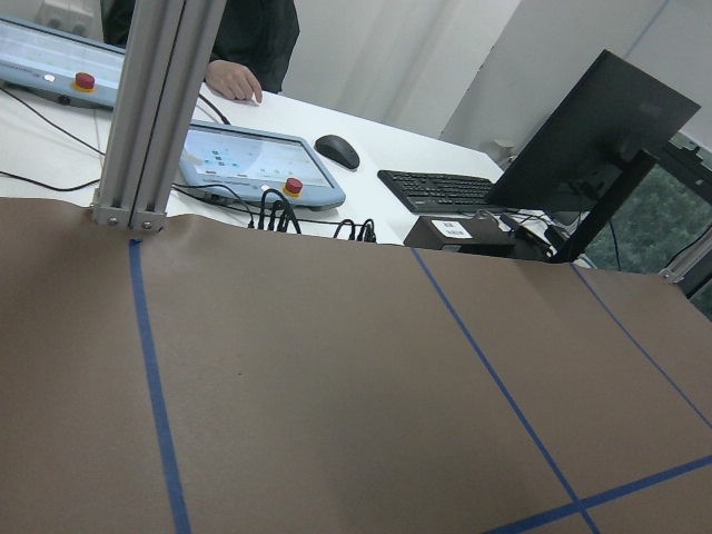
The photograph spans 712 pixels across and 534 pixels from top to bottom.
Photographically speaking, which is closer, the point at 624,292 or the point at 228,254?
the point at 228,254

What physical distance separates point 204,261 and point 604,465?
1.660 feet

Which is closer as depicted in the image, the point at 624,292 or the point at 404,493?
the point at 404,493

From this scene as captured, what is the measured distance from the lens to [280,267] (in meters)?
0.59

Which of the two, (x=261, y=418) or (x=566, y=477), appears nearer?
(x=261, y=418)

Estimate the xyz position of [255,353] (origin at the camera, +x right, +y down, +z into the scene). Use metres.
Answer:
(-0.094, 0.079, 0.482)

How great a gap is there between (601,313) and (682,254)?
0.47m

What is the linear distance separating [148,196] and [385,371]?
0.980 ft

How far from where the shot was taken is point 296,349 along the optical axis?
0.51 m

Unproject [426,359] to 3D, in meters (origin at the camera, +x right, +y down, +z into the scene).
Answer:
(0.080, 0.103, 0.585)

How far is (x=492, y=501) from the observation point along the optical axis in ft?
1.59

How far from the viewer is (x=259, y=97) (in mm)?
1102

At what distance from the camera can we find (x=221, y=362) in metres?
0.46

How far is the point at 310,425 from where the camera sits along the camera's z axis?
1.488 ft

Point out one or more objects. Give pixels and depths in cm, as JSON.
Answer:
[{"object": "aluminium post", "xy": [156, 111], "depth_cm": 45.7}]

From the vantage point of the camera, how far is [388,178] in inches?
42.87

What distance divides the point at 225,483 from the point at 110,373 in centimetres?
12.5

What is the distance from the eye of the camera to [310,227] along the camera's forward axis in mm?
839
